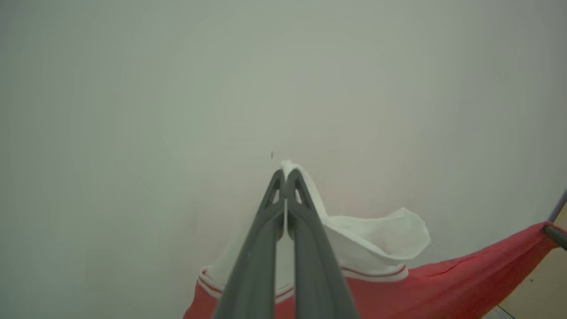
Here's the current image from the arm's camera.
### Pixel [112, 274] is how far from the camera? Use centimetres. Tell me briefly.
Roughly 23.2 cm.

### Is the gap between the camera and pixel [90, 224] smaller than 50 cm?
yep

### Say how far pixel [112, 274] is from pixel [48, 99]. Use centimetres. Tell me briefly.
approx 19.0 cm

### Which of the two, pixel [80, 106] or pixel [45, 301], is further from the camera? Answer in a sentence.
I'd go with pixel [45, 301].

### depth of pixel [221, 28]
Use centimetres. Answer in a sentence.
It's 19.6 cm away.

### Along the viewing direction, how far away is pixel [57, 273]? Use centimetres. Tell me briefly.
Depth: 21.1 cm.

